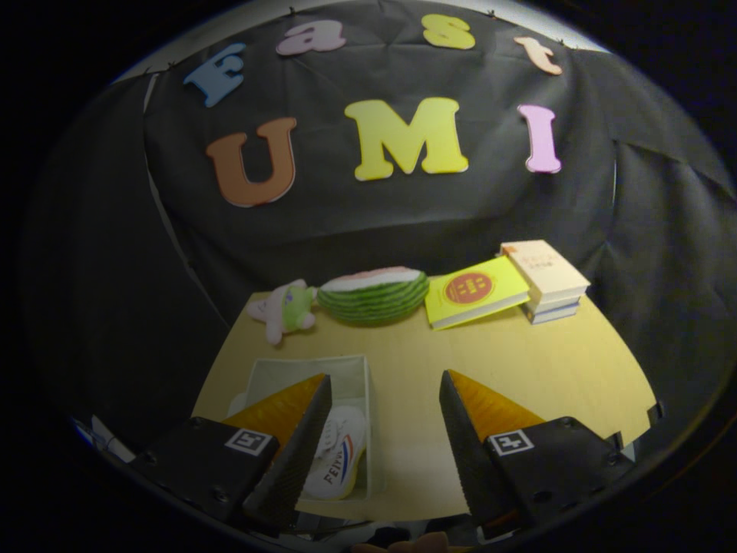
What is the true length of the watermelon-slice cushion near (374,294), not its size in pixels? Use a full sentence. Measured along its longest side, the watermelon-slice cushion near (374,294) is about 10.9 inches.
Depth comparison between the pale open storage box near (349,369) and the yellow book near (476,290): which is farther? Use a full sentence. Looking at the pale open storage box near (349,369) and the yellow book near (476,290), the one further back is the yellow book.
